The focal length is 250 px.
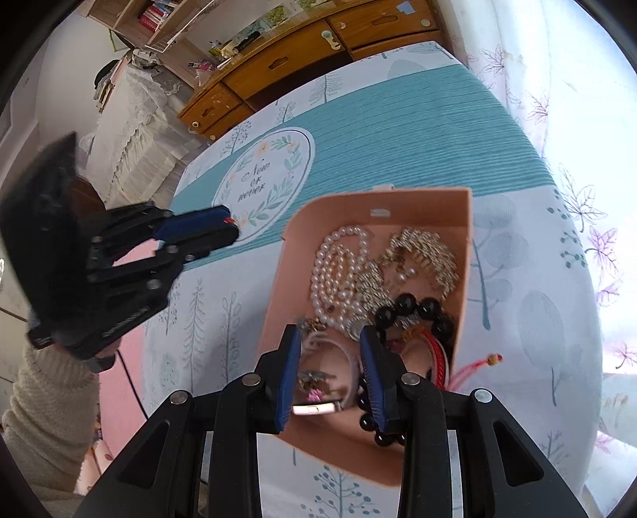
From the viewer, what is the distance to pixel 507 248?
142 millimetres

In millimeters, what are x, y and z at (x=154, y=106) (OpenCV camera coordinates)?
(-929, -893, 813)

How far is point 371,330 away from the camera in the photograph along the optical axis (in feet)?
0.373

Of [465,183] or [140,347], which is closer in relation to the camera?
[465,183]

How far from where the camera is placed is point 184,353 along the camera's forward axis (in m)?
0.297

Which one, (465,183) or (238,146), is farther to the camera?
(238,146)

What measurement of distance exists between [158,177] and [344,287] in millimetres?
1538

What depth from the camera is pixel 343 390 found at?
0.555 feet

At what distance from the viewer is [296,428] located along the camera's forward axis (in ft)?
0.508

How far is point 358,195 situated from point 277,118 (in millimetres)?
322

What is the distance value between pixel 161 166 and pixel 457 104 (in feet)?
4.768

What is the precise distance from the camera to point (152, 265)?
0.113 meters

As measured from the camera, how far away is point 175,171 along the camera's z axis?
3.615ft

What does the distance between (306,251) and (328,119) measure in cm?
21.3

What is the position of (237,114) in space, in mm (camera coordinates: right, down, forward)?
(-422, -735, 889)

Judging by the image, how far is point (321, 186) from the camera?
25.1 cm

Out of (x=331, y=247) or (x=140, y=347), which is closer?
(x=331, y=247)
